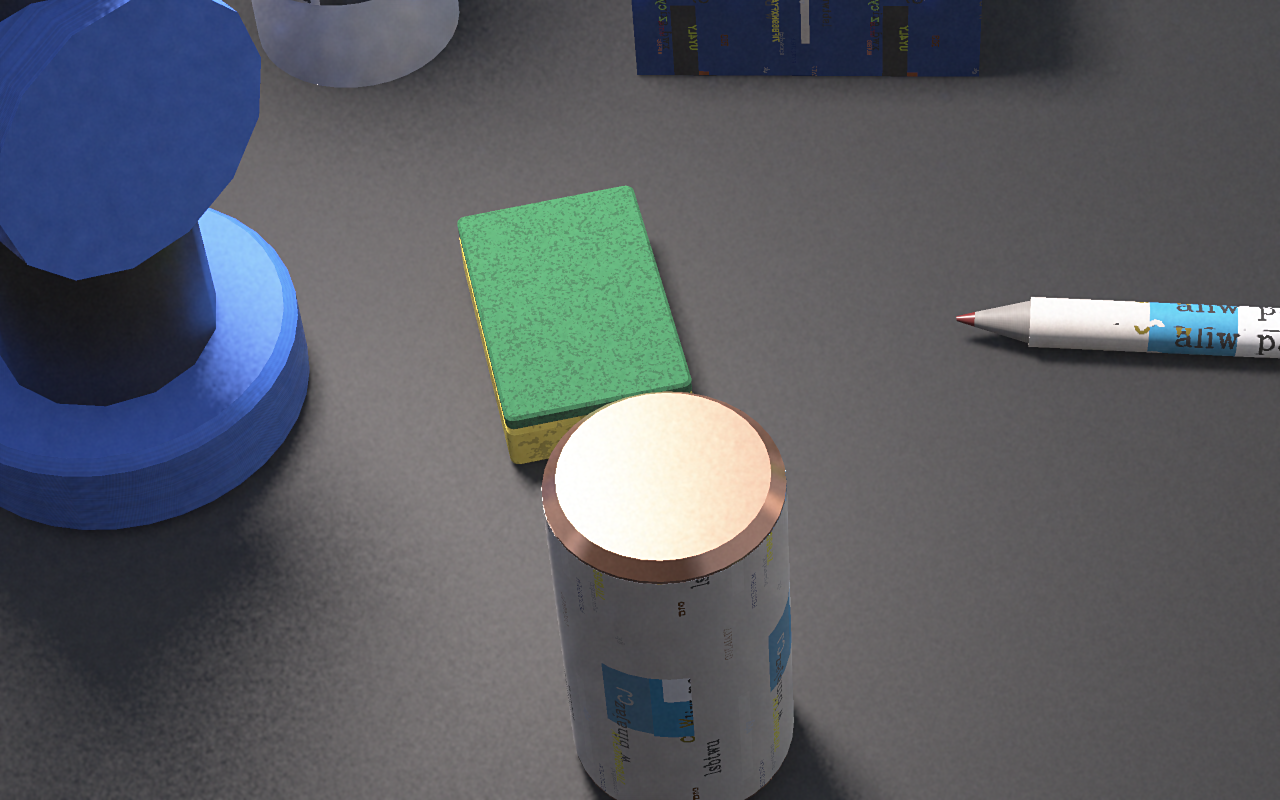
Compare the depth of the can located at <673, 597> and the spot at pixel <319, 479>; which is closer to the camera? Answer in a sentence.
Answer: Of the spot at pixel <319, 479> and the can located at <673, 597>, the one nearer the lens is the can located at <673, 597>.
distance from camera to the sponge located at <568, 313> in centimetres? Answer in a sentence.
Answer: The sponge located at <568, 313> has a depth from the camera of 94.4 centimetres.
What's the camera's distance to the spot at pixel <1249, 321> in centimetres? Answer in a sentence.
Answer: From the lens, the spot at pixel <1249, 321> is about 93.6 centimetres away.
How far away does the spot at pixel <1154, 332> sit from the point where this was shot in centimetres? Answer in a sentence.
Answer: The z-distance from the camera to the spot at pixel <1154, 332> is 93.9 centimetres.
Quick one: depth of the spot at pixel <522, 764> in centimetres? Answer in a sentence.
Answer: The distance between the lens and the spot at pixel <522, 764> is 85.8 centimetres.
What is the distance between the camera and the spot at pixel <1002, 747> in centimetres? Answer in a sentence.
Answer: From where the picture was taken, the spot at pixel <1002, 747> is about 85.3 centimetres away.
